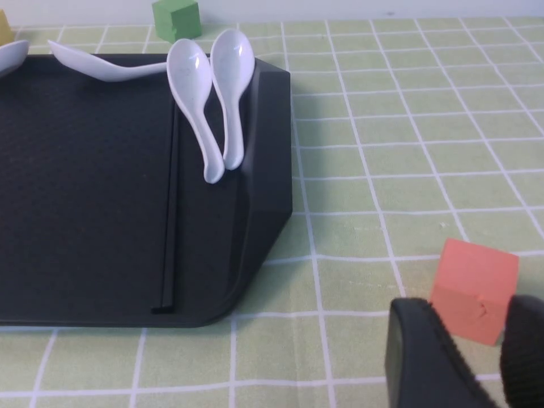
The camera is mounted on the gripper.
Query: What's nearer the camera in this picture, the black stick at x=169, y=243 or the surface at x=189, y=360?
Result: the surface at x=189, y=360
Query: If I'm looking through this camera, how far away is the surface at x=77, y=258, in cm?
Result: 30.2 centimeters
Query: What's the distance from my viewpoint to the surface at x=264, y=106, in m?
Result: 0.375 meters
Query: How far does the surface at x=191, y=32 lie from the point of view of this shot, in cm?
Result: 51.1 centimeters
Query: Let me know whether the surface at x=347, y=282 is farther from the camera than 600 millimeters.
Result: no
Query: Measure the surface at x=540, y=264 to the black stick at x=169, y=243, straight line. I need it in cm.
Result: 21.6 centimeters
